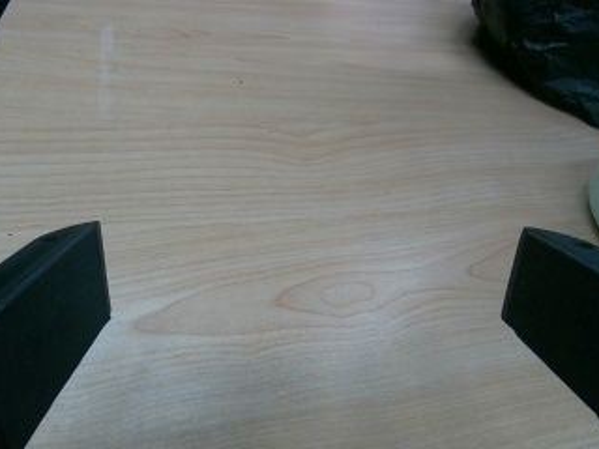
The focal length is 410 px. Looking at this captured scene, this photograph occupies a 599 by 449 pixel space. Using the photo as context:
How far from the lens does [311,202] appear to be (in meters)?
0.218

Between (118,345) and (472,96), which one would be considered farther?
(472,96)

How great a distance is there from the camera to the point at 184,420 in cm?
13.0

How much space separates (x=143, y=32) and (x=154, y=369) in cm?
29.4

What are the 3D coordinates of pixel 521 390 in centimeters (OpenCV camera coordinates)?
(8.5, 6.4, 16.3)

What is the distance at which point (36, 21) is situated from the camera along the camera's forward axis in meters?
0.309

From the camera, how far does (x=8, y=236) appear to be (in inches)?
6.50

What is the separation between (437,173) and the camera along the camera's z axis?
26.0cm

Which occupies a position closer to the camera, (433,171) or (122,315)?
(122,315)

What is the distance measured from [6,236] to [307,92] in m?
0.220

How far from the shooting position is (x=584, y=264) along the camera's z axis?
0.254ft

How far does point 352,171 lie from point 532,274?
0.532 ft

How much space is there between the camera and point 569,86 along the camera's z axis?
372 mm

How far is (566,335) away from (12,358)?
0.316 ft

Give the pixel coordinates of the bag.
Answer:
[562,47]

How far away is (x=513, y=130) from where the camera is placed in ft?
1.061

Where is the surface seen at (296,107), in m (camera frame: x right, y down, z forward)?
(-0.003, -0.082, 0.286)

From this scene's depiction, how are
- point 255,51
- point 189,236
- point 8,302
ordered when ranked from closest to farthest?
point 8,302
point 189,236
point 255,51
